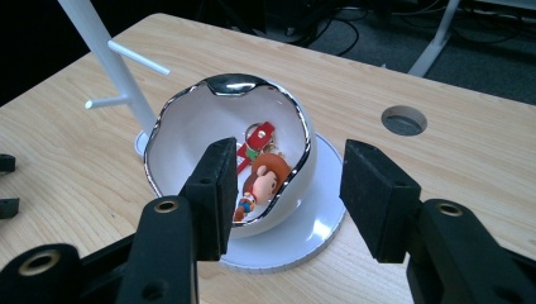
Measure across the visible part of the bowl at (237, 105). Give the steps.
Real span ≈ 13.4 cm
Opposite edges: (162, 109), (305, 189)
Span in pixels = sqrt((305 - 162)^2 + (189 - 109)^2) = 164 px
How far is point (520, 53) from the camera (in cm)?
132.7
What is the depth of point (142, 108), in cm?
28.4
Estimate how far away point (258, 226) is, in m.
0.19
